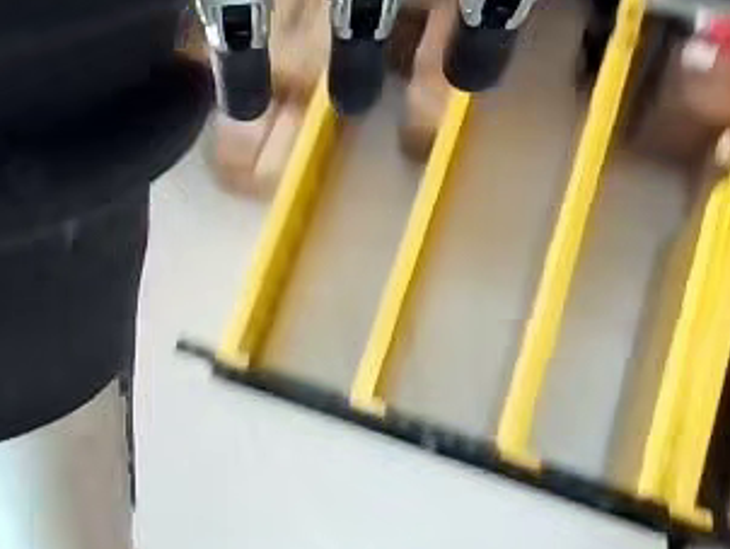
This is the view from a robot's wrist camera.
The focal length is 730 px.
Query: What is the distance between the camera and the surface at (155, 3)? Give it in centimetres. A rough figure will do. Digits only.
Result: 5
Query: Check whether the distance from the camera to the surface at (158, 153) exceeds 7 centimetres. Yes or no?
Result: no
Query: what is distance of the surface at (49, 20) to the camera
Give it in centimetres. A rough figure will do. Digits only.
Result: 4
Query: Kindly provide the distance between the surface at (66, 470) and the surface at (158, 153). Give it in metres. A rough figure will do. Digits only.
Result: 0.04
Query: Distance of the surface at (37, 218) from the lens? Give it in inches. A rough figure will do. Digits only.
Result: 2
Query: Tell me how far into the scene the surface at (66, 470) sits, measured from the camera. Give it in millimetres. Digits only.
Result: 72
